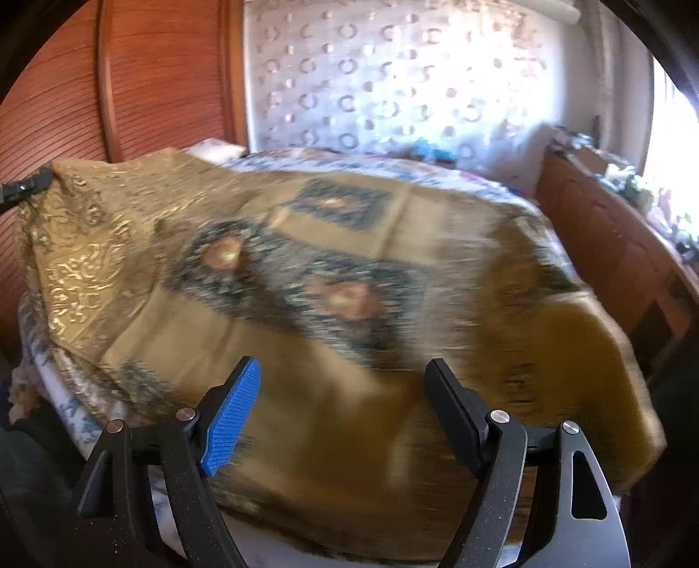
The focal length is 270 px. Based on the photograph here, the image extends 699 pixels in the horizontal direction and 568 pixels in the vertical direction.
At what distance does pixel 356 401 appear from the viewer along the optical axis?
117 mm

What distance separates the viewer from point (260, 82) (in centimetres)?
167.0

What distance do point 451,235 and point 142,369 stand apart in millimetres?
258

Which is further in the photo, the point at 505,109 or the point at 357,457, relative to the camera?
the point at 505,109

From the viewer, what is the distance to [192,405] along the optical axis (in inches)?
4.41

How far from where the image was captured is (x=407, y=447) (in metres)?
0.098

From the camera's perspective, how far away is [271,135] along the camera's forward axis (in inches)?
78.86

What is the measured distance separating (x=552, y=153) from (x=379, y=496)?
87.77 inches

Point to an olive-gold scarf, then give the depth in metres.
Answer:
(332, 271), 0.186 metres

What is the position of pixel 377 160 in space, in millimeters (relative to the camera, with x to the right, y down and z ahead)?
(182, -683, 1293)

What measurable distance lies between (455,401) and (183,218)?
290 millimetres

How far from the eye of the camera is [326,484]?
0.290ft

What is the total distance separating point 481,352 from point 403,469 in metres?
0.078

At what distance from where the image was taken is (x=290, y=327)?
14.8cm

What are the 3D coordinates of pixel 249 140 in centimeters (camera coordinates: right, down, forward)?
(-84.4, -134.7, 205.3)

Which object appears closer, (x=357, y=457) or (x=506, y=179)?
(x=357, y=457)

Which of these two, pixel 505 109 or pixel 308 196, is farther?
pixel 505 109

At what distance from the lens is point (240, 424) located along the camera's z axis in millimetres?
83
